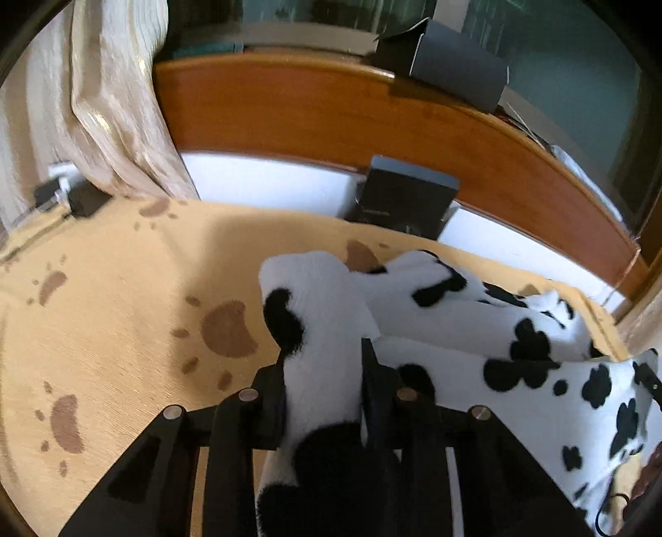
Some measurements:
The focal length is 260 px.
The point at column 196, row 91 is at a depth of 18 centimeters.
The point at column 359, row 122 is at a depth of 21 centimeters.
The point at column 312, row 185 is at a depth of 27 centimeters.
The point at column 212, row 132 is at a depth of 22 centimeters.
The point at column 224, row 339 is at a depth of 15 centimeters.
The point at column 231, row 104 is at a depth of 20 centimeters.
